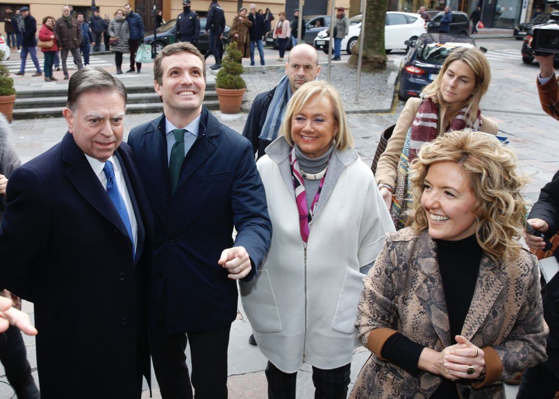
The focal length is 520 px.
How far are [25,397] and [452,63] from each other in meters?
3.16

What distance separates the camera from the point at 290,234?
8.25 ft

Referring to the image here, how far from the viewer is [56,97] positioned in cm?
1098

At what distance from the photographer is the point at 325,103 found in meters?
2.56

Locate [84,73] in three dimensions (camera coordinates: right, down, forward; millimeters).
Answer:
(-785, -506, 2082)

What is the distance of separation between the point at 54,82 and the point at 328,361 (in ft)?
39.0

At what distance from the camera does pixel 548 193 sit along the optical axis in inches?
106

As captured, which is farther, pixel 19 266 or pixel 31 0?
pixel 31 0

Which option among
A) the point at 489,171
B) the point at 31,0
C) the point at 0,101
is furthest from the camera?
the point at 31,0

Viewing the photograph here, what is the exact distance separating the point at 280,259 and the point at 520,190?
1.14m

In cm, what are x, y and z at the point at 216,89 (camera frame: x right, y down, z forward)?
(-130, -227, 1068)

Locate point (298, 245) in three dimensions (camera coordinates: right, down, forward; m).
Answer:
(0.09, 0.23, 2.52)

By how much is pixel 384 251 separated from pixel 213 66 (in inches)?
494

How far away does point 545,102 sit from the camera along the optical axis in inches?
131

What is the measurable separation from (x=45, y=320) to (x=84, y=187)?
1.93 feet

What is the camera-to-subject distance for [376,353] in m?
2.01

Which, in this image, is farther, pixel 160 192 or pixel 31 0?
pixel 31 0

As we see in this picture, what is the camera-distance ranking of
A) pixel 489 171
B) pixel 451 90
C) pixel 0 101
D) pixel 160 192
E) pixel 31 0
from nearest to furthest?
pixel 489 171 → pixel 160 192 → pixel 451 90 → pixel 0 101 → pixel 31 0

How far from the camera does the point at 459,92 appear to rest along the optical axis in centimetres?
317

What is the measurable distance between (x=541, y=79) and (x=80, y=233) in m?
2.84

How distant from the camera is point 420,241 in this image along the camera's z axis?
2029 mm

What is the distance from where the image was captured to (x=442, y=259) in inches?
78.6

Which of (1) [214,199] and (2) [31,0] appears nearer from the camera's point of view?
(1) [214,199]
